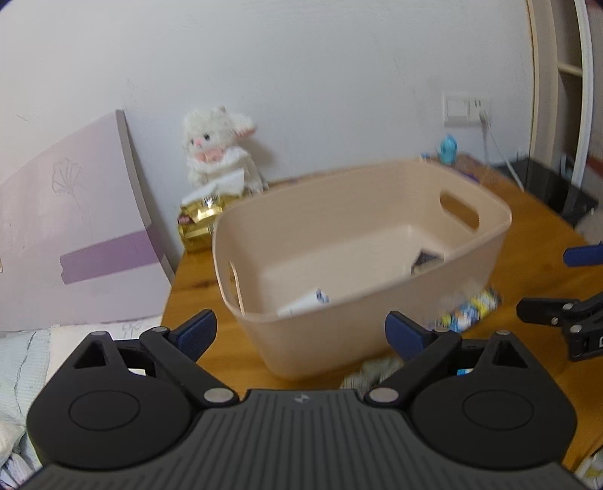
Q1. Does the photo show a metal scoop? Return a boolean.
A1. false

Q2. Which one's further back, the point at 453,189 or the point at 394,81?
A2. Comparing how far the point at 453,189 and the point at 394,81 are from the camera, the farther is the point at 394,81.

